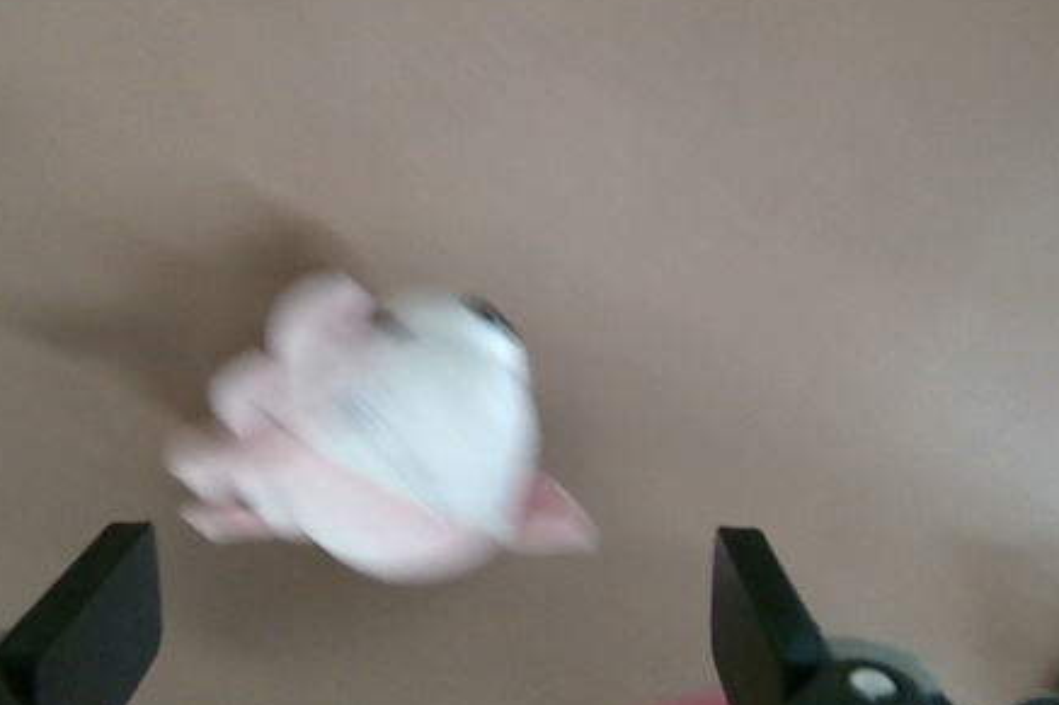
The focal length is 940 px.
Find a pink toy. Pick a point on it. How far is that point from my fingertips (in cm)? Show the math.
Where the fingertips would meet: pixel (435, 581), depth ≈ 16.4 cm
Pink toy: pixel (376, 439), depth ≈ 33.0 cm
Forward = object depth - fingertip depth = 33.0 - 16.4 = 16.6 cm
Right of the fingertips ≈ -3.1 cm
Down from the fingertips ≈ 1.3 cm
Distance = √(forward² + right² + down²) = √(16.6² + (-3.1)² + 1.3²) = 16.9 cm
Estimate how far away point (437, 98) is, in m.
0.472
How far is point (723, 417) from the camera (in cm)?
58.9
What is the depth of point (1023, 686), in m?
0.776
